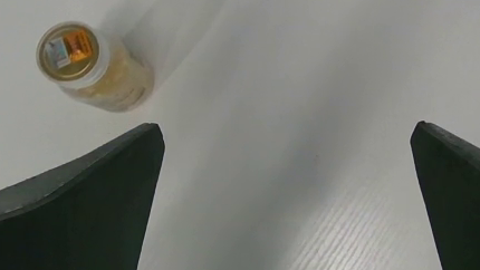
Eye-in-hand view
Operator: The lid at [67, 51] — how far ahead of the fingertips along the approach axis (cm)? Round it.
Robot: 10 cm
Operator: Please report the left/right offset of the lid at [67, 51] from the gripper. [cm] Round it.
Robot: 13 cm to the left
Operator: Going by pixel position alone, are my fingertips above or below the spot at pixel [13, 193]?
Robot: above
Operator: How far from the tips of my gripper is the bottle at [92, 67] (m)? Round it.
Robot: 0.16 m
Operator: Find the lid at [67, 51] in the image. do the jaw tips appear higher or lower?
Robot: lower
